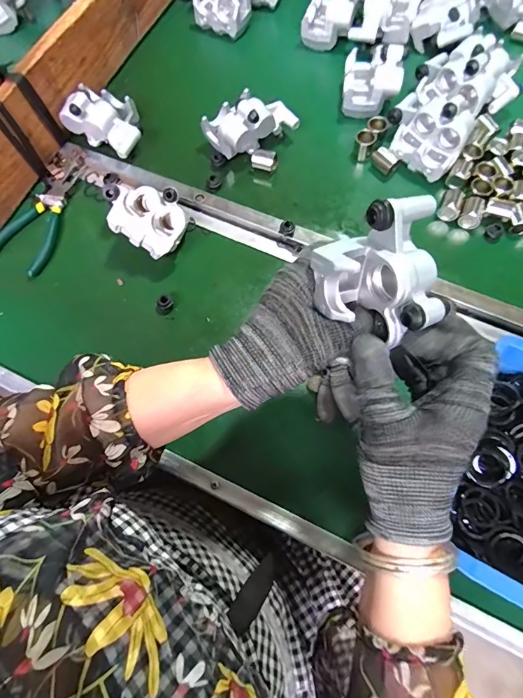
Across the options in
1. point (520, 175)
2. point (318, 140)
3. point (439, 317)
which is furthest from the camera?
point (318, 140)

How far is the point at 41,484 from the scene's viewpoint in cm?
28.0

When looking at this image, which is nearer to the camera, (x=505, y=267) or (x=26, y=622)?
(x=26, y=622)

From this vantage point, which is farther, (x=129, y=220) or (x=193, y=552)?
(x=129, y=220)

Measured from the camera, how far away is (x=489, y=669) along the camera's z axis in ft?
2.807

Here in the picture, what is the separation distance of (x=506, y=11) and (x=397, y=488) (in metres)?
0.681

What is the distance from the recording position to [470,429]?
222 mm

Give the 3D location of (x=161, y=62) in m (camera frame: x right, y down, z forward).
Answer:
(-0.153, -0.440, 0.602)

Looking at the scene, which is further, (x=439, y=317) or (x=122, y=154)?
(x=122, y=154)

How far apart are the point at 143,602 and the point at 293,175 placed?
48.1 cm

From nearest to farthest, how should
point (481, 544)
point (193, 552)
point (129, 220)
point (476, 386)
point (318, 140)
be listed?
1. point (476, 386)
2. point (481, 544)
3. point (193, 552)
4. point (129, 220)
5. point (318, 140)

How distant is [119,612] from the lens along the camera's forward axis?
0.196 meters

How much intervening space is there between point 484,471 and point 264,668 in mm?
254

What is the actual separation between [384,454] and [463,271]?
0.324 metres

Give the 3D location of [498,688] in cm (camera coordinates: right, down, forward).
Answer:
(49.8, 71.4, 82.5)

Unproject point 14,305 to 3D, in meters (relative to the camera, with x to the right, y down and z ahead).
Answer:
(-0.285, -0.050, 0.452)

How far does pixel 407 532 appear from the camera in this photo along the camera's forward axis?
223 mm

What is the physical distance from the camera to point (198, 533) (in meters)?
0.388

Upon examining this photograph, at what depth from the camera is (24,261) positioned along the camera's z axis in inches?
18.19

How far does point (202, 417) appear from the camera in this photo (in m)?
0.283

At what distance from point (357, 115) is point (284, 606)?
579mm

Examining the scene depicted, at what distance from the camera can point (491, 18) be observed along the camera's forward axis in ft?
1.853
